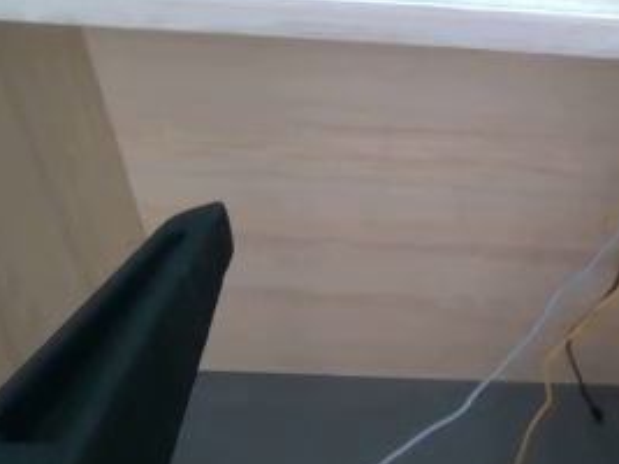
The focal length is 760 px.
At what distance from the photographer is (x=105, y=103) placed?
99.1 cm

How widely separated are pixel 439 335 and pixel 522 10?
0.985 m

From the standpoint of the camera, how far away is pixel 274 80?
3.036ft

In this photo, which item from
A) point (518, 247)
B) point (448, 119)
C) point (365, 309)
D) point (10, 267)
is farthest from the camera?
point (365, 309)

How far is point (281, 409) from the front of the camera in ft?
4.238

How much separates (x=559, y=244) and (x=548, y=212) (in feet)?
0.215

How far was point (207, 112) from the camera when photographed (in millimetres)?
974

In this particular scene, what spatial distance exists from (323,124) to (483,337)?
462 mm

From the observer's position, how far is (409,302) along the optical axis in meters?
1.168

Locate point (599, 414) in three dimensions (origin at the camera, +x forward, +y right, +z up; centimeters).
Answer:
(119.9, 46.9, -29.7)

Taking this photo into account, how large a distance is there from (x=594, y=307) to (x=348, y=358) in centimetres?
41.0

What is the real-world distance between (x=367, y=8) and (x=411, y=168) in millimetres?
718

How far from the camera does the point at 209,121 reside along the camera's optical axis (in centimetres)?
98.6

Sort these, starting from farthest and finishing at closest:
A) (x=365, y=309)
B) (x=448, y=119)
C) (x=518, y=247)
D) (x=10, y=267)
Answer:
(x=365, y=309) → (x=518, y=247) → (x=448, y=119) → (x=10, y=267)

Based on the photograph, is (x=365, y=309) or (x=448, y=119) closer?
(x=448, y=119)

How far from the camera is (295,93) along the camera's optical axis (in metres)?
0.933

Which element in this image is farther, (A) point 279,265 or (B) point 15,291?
(A) point 279,265

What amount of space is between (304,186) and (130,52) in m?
0.257

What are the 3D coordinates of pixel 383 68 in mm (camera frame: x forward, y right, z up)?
(890, 86, 185)

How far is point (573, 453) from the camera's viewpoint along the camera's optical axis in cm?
116.9

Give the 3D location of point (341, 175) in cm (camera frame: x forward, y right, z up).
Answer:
(101.1, 4.4, 7.3)

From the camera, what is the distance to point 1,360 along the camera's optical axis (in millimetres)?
782
